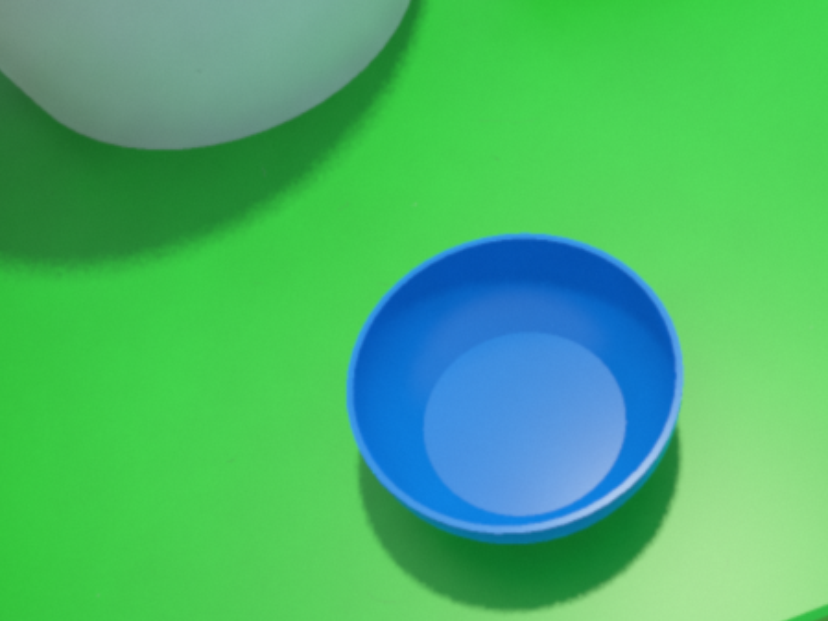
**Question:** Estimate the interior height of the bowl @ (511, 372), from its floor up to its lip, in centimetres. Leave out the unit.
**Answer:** 2.6

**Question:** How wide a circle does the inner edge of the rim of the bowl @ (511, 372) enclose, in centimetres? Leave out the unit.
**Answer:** 7.9

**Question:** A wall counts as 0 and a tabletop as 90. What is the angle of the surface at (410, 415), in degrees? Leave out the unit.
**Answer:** 46

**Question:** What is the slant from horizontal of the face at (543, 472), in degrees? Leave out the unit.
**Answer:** 0

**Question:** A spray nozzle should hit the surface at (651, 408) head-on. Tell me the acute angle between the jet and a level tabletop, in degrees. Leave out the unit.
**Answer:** 37

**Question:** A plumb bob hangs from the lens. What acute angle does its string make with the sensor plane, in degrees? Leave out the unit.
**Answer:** 57

